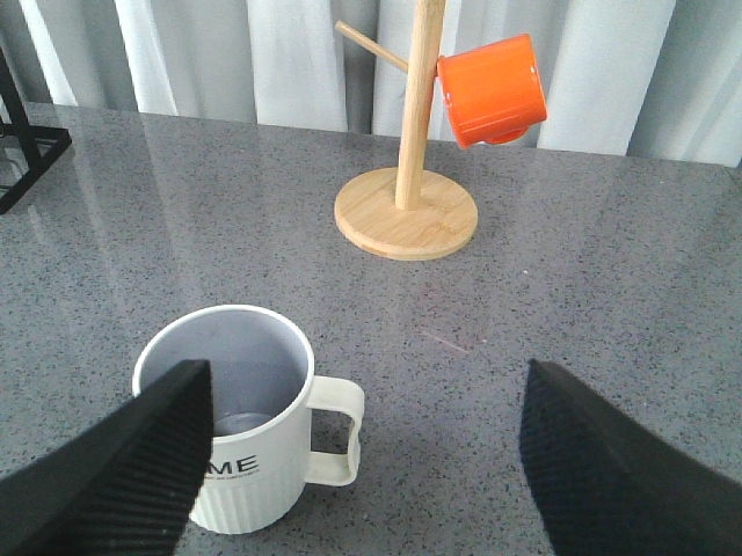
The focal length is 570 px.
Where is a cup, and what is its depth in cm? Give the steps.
Position in the image: (267, 387)
Edge pixels: (209, 307), (297, 498)
Size in pixels = sqrt((297 - 209)^2 + (498 - 307)^2) = 210 px
Real size ≈ 11.6 cm
Depth = focal length * real size / size in pixels = 570 * 11.6 / 210 = 31.5 cm
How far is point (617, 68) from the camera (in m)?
0.561
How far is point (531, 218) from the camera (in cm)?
53.5
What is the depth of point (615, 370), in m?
0.405
